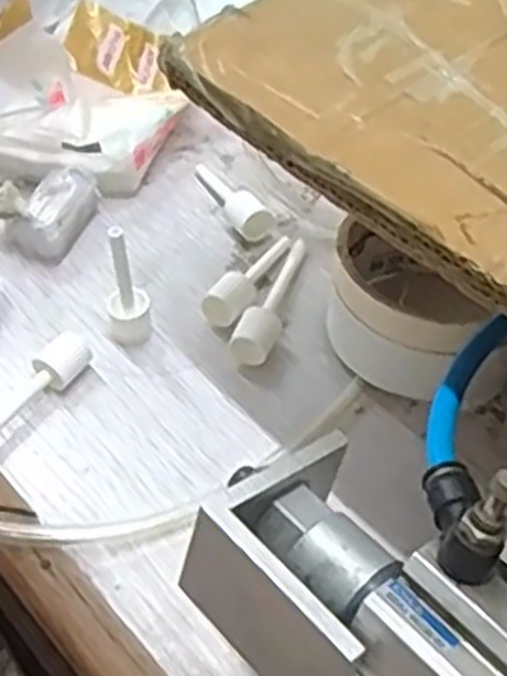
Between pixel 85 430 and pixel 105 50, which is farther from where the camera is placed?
pixel 105 50

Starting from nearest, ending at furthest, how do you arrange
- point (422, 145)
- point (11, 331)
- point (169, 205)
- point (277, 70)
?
point (422, 145)
point (277, 70)
point (11, 331)
point (169, 205)

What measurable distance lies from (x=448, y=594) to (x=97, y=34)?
1.240 feet

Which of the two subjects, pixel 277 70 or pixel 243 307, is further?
pixel 243 307

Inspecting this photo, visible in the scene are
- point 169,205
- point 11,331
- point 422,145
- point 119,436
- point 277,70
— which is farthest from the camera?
point 169,205

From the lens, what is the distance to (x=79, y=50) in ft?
1.67

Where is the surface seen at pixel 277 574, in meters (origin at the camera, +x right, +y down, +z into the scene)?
(0.006, 0.064, 0.254)

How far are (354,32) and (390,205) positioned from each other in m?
0.10

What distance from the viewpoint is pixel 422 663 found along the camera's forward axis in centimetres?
23.6

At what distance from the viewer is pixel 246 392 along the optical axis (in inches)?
16.22

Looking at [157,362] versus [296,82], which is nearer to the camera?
[296,82]

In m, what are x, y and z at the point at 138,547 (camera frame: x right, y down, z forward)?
(-0.044, 0.081, 0.363)

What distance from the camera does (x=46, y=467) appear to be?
0.39 metres

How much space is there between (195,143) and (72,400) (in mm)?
179

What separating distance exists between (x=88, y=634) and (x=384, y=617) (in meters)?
0.13

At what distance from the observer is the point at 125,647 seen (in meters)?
0.33

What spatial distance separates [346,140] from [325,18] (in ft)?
0.24

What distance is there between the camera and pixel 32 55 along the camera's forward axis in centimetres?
49.1

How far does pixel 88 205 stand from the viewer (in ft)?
1.55

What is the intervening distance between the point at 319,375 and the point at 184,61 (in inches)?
6.14

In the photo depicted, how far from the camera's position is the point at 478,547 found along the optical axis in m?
0.24

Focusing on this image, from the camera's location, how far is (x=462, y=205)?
27.3 cm

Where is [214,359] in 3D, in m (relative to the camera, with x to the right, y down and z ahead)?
(-0.018, 0.010, 0.429)
